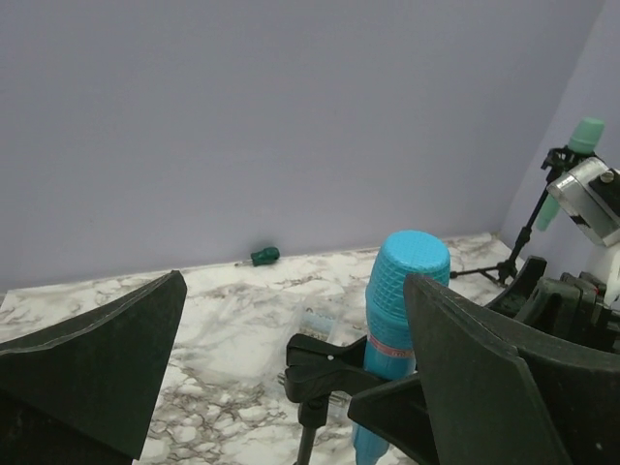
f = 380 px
Relative to the gripper, the blue microphone is on the right.
The camera sees the blue microphone at a depth of 19.6 cm.
